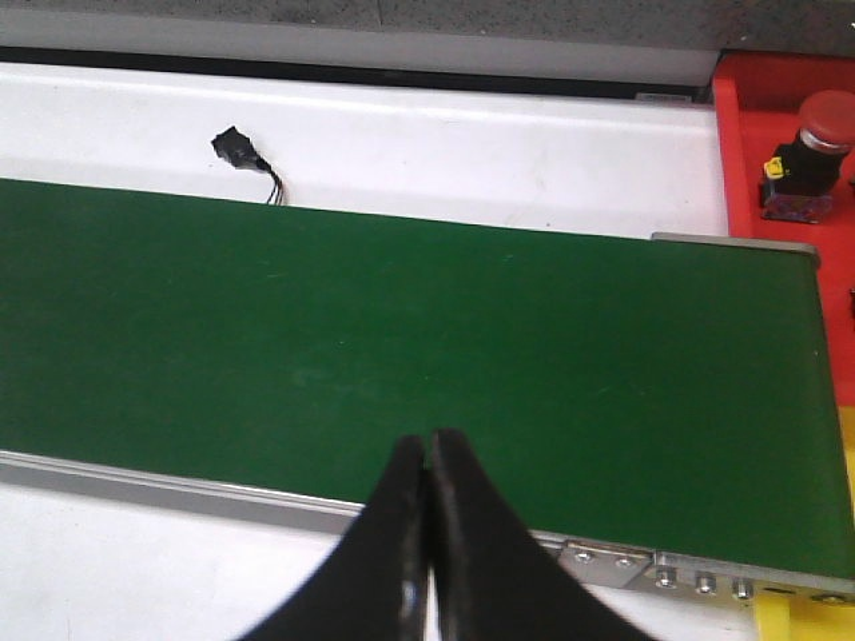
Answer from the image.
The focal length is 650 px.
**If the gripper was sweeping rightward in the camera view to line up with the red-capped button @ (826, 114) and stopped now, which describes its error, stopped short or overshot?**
stopped short

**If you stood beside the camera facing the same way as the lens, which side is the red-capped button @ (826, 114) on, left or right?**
right

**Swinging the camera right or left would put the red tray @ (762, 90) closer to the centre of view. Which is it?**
right

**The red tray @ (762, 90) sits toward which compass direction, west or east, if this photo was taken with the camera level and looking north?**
east

